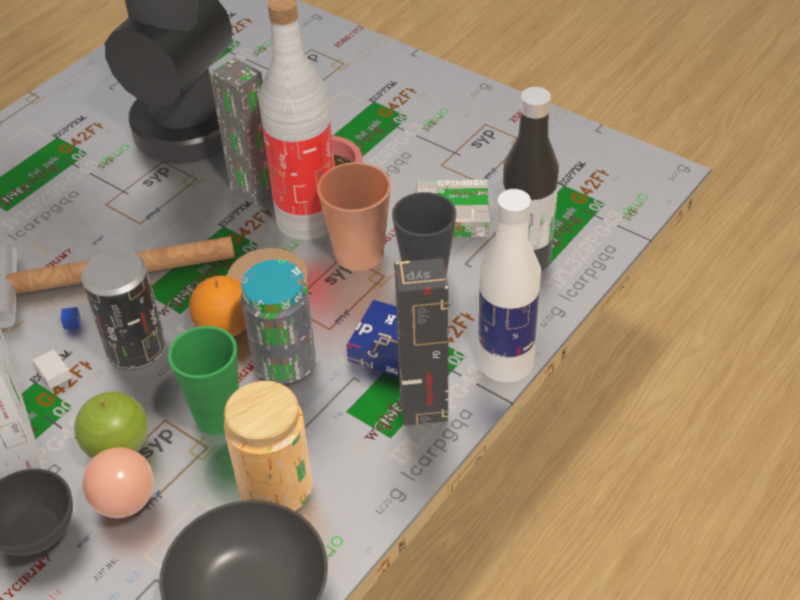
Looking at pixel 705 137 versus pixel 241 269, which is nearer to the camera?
pixel 241 269

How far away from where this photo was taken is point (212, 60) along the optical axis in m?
1.459

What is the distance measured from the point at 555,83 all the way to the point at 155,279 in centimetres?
180.7

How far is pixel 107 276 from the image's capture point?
1.196 metres

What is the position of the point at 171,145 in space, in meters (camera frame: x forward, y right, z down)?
(1.479, -0.287, -0.194)

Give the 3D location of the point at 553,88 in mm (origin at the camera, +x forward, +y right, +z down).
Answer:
(2943, 384, -529)

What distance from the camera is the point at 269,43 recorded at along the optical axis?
5.508 ft

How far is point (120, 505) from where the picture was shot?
1103 millimetres

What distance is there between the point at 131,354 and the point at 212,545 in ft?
0.831

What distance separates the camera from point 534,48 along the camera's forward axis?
3.062m

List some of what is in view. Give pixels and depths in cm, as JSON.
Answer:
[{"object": "block", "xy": [52, 368], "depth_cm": 125.4}, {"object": "bottle", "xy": [535, 170], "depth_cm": 124.1}]

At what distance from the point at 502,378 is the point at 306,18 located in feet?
2.398

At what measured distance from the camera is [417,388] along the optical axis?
3.822 feet

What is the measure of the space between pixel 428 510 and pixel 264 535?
0.162 m

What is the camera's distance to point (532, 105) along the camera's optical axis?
1192 mm

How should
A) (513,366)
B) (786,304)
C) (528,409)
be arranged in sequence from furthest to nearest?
(786,304) > (528,409) > (513,366)

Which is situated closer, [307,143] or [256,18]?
[307,143]

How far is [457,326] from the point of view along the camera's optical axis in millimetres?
1299
